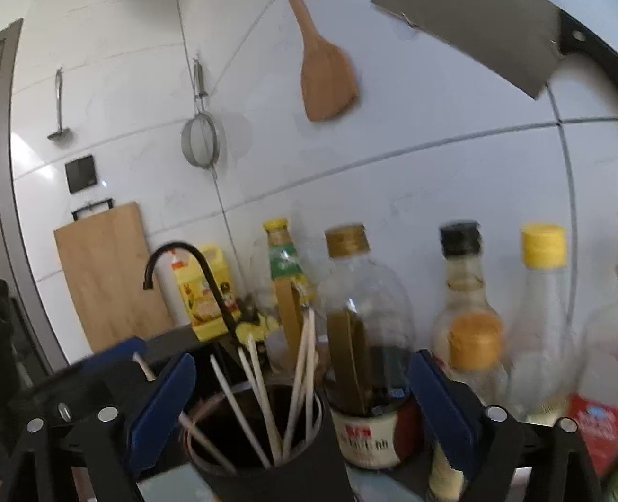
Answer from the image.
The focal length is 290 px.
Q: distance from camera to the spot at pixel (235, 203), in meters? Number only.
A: 0.699
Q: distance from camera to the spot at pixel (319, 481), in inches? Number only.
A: 5.5
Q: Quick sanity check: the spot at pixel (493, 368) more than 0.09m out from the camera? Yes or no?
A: yes
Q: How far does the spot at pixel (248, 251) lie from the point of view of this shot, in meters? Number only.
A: 0.721
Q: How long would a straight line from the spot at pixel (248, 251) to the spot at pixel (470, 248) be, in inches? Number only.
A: 23.7
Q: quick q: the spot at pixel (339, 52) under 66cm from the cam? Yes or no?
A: yes
